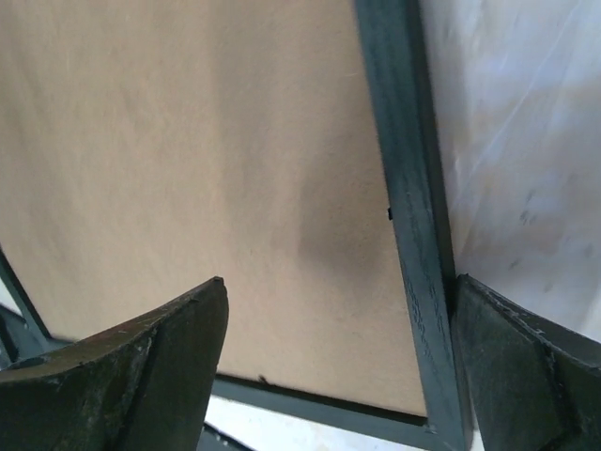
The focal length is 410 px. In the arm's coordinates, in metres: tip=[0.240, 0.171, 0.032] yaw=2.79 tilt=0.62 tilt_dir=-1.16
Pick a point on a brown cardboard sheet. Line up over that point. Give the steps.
Brown cardboard sheet: pixel (166, 159)
Spot straight below the gripper: (360, 262)
Error right in the picture ≈ -0.099 m
Error up in the picture ≈ 0.030 m
Picture right, in the arm's axes = (cos(yaw), sin(yaw)) = (cos(2.79), sin(2.79)) = (-0.939, 0.344)
Picture up, in the arm's axes = (-sin(yaw), cos(yaw)) = (-0.344, -0.939)
Move = error right × picture right + error up × picture up = -0.099 × (-0.939, 0.344) + 0.030 × (-0.344, -0.939) = (0.083, -0.062) m
New position = tip + move = (0.240, 0.171) + (0.083, -0.062) = (0.323, 0.109) m
Distance to move = √(0.083² + (-0.062)²) = 0.104 m
Already lined up (within 0.02 m)? 0.104 ≥ 0.02, so no
